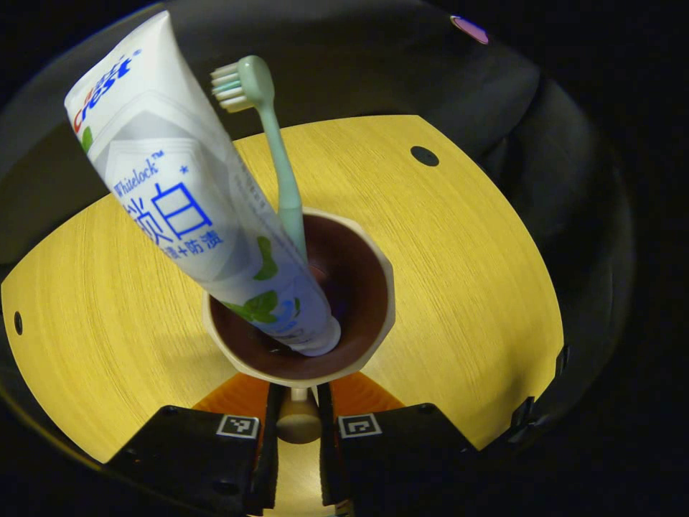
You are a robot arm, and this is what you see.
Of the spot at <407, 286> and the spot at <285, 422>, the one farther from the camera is the spot at <407, 286>.
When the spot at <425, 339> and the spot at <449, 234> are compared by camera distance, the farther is the spot at <449, 234>.
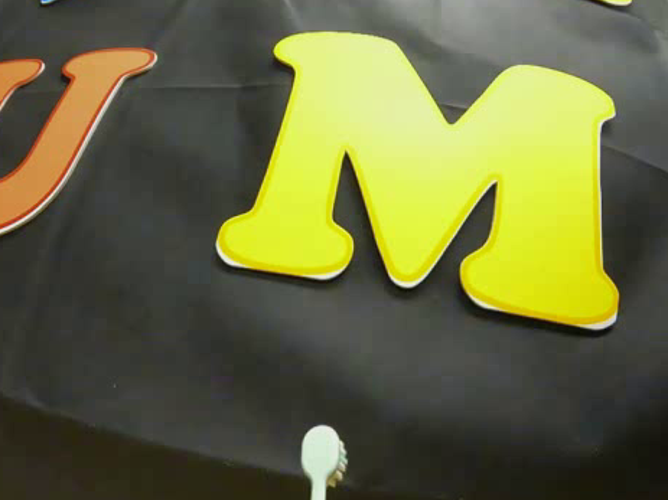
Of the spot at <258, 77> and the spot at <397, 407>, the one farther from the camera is the spot at <258, 77>.
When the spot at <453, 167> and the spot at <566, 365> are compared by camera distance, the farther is the spot at <453, 167>.
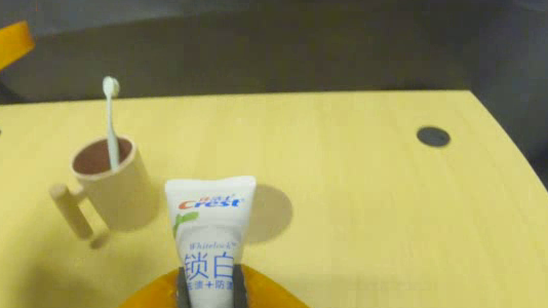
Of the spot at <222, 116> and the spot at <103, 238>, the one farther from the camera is the spot at <222, 116>.
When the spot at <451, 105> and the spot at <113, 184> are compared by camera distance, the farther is the spot at <451, 105>.
